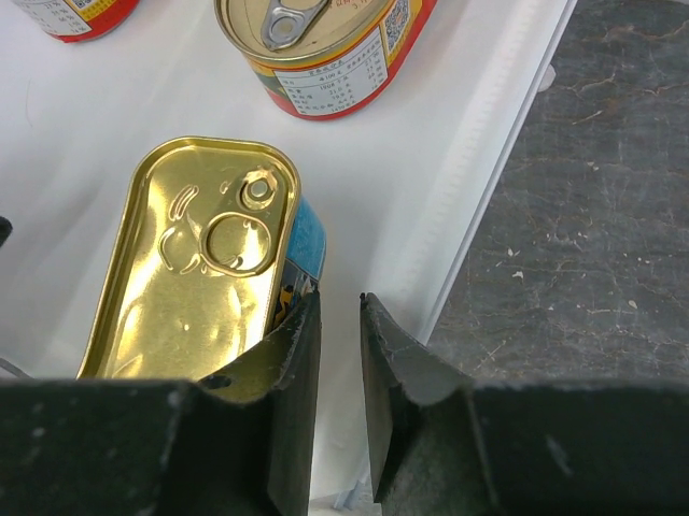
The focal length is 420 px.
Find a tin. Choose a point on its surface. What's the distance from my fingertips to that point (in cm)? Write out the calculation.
Where the fingertips would meet: pixel (339, 306), depth ≈ 14.9 cm
Tin: pixel (219, 252), depth ≈ 11.9 cm
Ahead = object depth - fingertip depth = 11.9 - 14.9 = -3.0 cm
Right of the fingertips ≈ -3.4 cm
Down from the fingertips ≈ -1.9 cm
Straight-line distance = √(ahead² + right² + down²) = √((-3.0)² + (-3.4)² + (-1.9)²) = 4.9 cm
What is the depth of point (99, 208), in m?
0.188
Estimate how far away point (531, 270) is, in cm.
44.1
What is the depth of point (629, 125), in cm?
44.8
